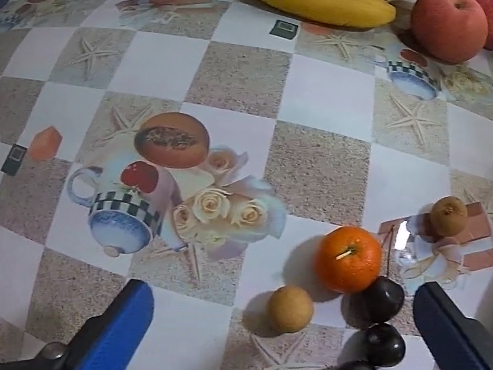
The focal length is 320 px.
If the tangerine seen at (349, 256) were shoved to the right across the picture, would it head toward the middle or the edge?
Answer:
The edge
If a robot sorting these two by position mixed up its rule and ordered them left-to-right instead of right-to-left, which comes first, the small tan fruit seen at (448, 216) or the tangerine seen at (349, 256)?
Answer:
The tangerine
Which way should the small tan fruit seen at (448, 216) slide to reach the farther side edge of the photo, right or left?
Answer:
Left
